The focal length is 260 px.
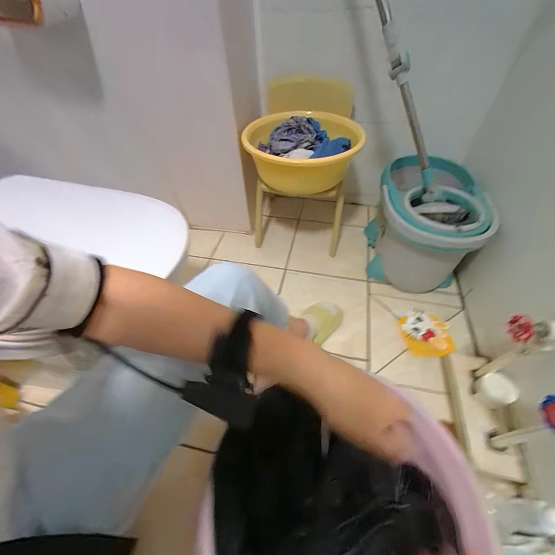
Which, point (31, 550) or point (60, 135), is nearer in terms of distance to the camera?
point (31, 550)

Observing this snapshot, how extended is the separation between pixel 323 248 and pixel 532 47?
2.907 ft

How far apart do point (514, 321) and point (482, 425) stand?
306 millimetres

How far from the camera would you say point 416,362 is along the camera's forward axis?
30.26 inches

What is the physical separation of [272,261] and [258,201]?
26.3cm

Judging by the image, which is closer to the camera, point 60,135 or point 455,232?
point 455,232

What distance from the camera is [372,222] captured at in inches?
43.61

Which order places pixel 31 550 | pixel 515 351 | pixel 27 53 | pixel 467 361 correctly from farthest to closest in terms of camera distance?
pixel 27 53 → pixel 467 361 → pixel 515 351 → pixel 31 550

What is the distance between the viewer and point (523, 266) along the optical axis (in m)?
0.799

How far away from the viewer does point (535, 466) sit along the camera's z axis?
1.953 feet

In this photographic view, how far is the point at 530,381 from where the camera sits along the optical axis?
62.4cm

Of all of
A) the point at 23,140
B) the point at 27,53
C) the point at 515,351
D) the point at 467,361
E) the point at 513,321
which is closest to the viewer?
the point at 513,321

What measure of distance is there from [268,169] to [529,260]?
32.59 inches

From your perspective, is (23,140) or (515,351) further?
(23,140)

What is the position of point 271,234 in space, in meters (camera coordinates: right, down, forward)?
(-0.029, -0.192, 1.171)

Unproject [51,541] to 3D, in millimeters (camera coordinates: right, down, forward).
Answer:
(-228, 266, 266)

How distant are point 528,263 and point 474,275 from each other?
0.467 feet

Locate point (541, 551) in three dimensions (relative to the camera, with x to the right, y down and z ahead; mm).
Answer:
(474, 492, 473)

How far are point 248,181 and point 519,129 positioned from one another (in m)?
1.197

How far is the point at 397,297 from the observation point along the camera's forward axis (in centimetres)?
91.0

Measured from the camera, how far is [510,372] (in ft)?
2.131

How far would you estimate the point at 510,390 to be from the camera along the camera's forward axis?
0.605m

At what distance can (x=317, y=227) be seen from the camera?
46.89 inches
